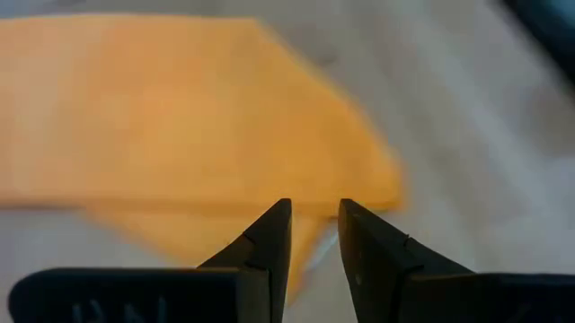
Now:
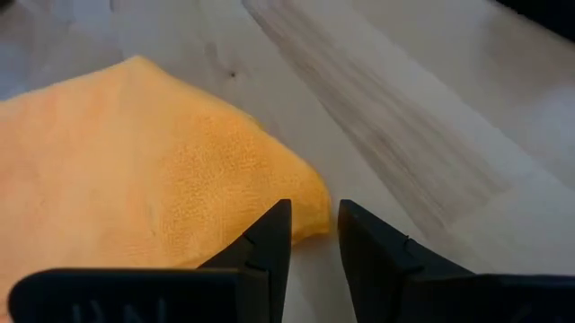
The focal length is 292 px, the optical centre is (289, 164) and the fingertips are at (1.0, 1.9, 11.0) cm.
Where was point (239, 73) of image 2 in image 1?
[338, 62]
